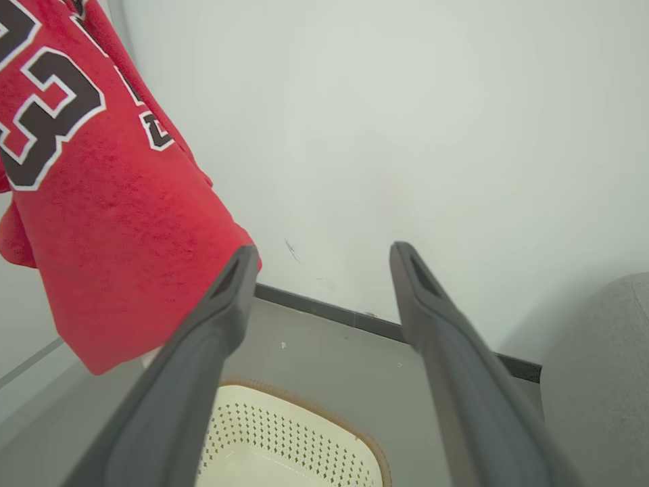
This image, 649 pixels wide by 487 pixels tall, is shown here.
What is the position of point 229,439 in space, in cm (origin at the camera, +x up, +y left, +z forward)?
(-31.8, 15.3, 53.5)

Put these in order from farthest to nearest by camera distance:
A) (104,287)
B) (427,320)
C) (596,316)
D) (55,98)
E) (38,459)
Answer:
(38,459)
(596,316)
(104,287)
(55,98)
(427,320)

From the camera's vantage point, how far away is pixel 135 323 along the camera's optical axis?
223 millimetres

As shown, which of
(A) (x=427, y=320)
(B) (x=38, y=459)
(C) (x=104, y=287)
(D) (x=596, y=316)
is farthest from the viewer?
(B) (x=38, y=459)

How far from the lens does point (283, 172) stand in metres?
0.652

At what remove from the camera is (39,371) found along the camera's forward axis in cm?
61.9

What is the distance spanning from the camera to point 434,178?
54.6cm

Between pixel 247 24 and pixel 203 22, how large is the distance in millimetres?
93

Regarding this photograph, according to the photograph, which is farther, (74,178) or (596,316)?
(596,316)

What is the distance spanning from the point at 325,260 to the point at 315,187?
6.47 inches

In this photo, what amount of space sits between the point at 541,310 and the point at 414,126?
1.225 feet

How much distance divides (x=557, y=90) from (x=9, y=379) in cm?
98.5

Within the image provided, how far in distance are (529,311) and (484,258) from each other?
12.4 centimetres

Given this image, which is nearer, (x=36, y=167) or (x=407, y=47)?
(x=36, y=167)

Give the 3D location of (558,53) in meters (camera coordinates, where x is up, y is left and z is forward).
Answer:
(0.229, -0.281, 0.409)

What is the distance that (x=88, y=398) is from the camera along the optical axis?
2.090 feet

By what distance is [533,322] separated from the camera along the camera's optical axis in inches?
23.64

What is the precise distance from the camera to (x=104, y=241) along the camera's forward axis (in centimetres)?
18.8

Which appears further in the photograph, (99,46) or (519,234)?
(519,234)

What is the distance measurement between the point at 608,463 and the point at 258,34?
704 mm

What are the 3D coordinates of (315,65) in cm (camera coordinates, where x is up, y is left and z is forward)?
(28.1, 1.4, 53.0)

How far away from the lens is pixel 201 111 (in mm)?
656

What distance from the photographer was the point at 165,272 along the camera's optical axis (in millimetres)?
206
